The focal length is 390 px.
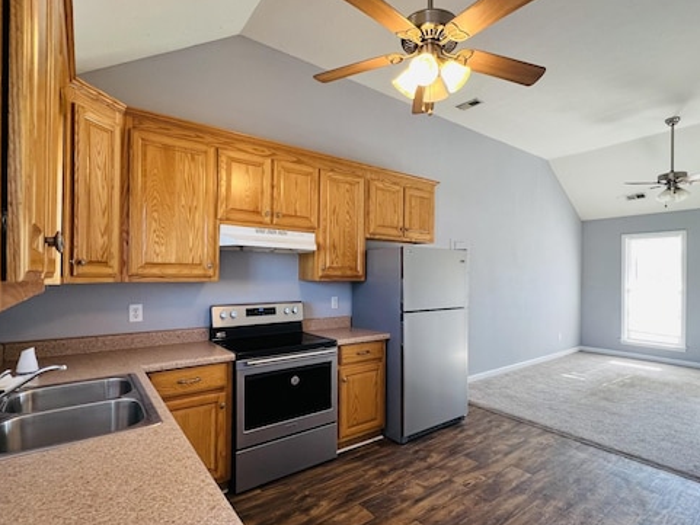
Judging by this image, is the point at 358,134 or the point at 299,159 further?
the point at 358,134

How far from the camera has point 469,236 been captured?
15.4 ft

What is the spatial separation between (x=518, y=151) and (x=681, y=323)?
12.1 ft

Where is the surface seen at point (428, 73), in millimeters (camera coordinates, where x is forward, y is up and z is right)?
(1850, 897, 384)

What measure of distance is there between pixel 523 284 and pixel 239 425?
14.5 feet

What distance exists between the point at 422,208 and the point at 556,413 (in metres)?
2.45

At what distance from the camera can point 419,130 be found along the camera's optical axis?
4.22 m

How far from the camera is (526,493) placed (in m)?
2.39

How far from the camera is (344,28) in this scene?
2914 mm

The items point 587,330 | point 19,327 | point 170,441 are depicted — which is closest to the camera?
point 170,441

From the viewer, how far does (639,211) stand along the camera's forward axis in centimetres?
592

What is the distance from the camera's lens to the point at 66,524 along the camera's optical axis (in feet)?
2.76

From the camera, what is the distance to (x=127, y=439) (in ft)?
4.09

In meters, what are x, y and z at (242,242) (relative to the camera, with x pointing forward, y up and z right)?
(2.62, 0.13, -0.69)

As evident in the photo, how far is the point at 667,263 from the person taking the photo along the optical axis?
19.0 ft

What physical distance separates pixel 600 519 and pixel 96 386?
280cm

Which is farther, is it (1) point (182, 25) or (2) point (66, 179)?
(1) point (182, 25)

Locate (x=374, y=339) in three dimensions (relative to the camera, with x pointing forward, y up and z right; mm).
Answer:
(3113, -623, 216)

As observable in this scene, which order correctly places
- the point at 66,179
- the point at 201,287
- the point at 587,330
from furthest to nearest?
1. the point at 587,330
2. the point at 201,287
3. the point at 66,179

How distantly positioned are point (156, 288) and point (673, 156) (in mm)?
5693

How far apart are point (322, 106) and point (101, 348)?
8.24 ft

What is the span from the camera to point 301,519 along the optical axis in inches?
87.4

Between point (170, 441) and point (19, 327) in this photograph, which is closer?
point (170, 441)
